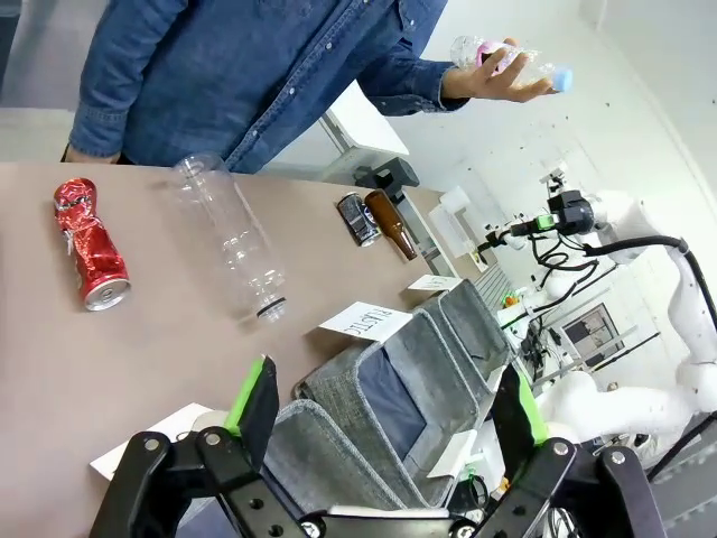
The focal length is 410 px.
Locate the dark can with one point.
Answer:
(359, 219)

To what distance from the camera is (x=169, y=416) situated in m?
0.334

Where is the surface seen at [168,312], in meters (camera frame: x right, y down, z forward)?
(-0.210, 0.041, 0.415)

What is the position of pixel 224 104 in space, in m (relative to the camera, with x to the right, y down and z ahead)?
(-0.197, -0.250, 0.540)

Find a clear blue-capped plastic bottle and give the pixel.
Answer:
(510, 62)

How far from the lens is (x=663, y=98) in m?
2.391

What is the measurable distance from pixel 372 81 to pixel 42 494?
2.384 feet

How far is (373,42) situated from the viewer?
566 millimetres

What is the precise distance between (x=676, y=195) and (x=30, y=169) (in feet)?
11.914

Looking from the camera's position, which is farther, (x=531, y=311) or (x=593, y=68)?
(x=593, y=68)

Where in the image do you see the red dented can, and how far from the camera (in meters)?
(93, 258), 0.324 meters

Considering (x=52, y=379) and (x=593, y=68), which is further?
(x=593, y=68)

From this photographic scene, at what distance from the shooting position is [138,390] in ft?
1.116

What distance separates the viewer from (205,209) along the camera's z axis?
0.545 metres

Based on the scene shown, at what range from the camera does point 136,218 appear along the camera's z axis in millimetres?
439

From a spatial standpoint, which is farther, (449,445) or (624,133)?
(624,133)

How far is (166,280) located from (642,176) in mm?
3409

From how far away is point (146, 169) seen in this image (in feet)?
1.599

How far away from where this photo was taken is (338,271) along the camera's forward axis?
735mm

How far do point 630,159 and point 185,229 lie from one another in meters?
3.348
